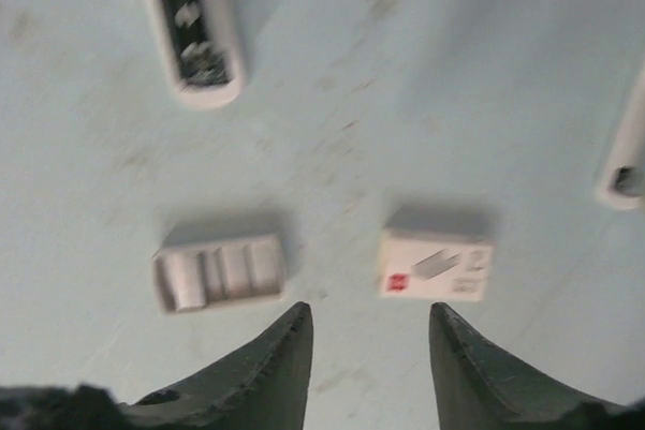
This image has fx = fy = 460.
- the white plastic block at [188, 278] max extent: 6 cm.
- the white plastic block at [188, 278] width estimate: 3 cm.
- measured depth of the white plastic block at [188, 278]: 22 cm.
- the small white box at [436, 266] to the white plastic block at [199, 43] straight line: 14 cm.
